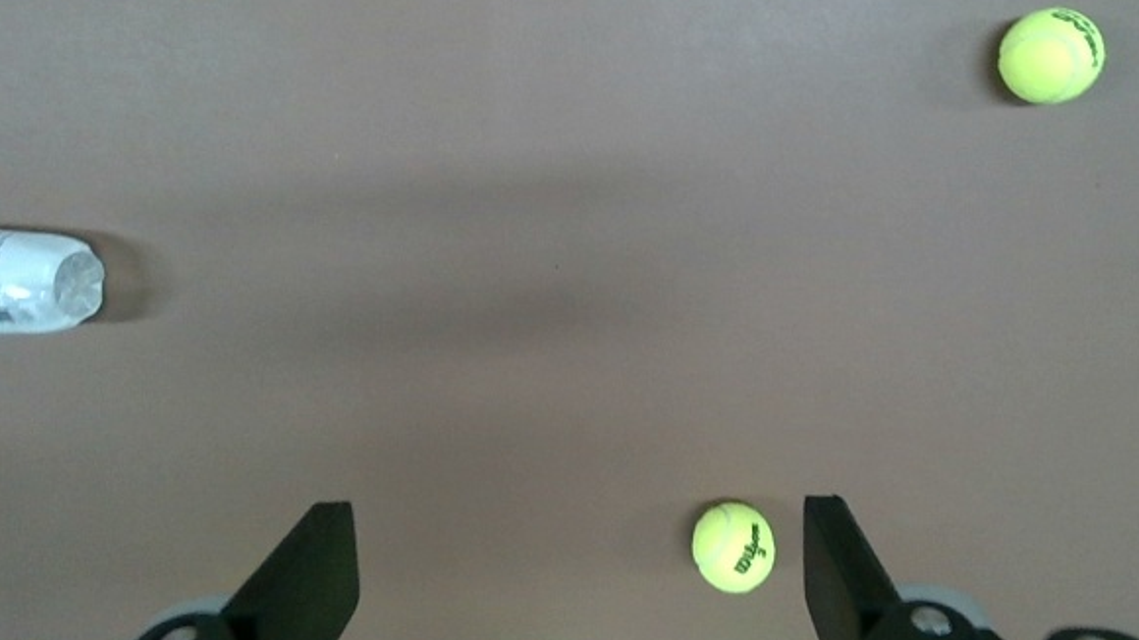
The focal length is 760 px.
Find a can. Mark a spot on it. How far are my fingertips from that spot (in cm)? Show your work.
Where the fingertips would meet: pixel (580, 509), depth ≈ 16.4 cm
Can: pixel (42, 283), depth ≈ 56.8 cm
Forward = object depth - fingertip depth = 56.8 - 16.4 = 40.4 cm
Right of the fingertips ≈ -43.4 cm
Down from the fingertips ≈ -2.1 cm
Total distance = √(forward² + right² + down²) = √(40.4² + (-43.4)² + (-2.1)²) = 59.3 cm
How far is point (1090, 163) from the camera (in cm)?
58.6
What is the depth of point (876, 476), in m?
0.649
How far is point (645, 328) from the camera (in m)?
0.628
